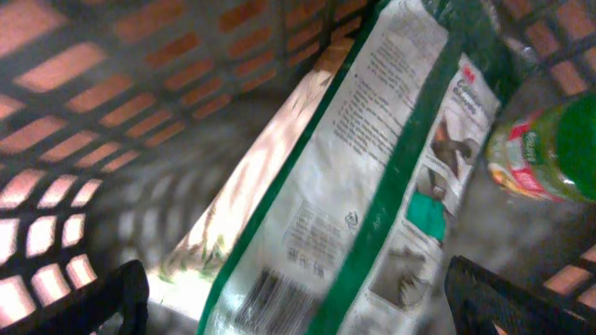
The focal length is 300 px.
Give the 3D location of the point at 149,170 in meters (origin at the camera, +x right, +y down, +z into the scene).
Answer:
(-0.109, 0.002, 0.220)

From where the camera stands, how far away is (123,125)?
0.163m

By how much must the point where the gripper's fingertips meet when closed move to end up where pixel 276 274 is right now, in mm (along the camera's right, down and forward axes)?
(-10, 18, 51)

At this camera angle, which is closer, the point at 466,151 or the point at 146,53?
the point at 146,53

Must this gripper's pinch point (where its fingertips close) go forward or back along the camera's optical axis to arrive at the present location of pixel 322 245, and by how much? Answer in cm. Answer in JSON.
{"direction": "forward", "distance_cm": 6.2}

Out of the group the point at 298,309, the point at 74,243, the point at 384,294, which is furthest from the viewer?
the point at 74,243

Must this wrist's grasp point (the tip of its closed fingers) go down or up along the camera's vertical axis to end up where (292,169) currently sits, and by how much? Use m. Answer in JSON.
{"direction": "up", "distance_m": 0.033}

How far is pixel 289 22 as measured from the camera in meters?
0.170

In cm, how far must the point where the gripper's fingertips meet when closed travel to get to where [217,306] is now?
6.3

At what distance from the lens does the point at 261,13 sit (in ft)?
0.488

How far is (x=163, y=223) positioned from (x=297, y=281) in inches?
4.83

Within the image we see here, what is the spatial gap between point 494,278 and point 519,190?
176mm

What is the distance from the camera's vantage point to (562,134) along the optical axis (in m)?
0.176

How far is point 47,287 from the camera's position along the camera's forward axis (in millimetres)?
165

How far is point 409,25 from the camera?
0.191 meters

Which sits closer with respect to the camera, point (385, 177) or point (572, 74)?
point (385, 177)

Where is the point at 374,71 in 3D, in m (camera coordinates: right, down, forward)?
(0.045, -0.057, 0.177)

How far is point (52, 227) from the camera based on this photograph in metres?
0.176

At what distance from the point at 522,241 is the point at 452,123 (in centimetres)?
11.7

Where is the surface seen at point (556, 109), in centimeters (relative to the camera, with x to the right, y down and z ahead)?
(16.2, -3.7, 18.9)

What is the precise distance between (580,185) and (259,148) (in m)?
0.193

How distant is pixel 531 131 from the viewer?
0.197 metres

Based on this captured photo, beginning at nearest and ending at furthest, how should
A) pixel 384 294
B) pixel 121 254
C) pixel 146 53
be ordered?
pixel 146 53
pixel 384 294
pixel 121 254

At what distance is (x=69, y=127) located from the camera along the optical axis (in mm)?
139

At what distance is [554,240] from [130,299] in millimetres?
287

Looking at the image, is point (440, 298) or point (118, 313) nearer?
point (118, 313)
